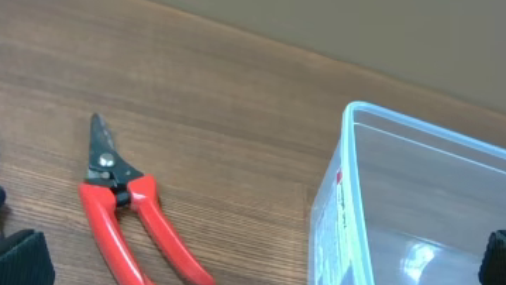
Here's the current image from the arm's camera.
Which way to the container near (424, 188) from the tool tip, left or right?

right

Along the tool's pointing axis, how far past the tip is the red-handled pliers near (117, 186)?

177 millimetres

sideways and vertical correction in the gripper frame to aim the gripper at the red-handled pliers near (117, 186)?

left: 103 millimetres / down: 121 millimetres

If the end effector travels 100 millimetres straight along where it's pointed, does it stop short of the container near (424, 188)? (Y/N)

Y

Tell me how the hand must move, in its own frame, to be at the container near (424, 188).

right: 118 millimetres / down: 149 millimetres / forward: 210 millimetres

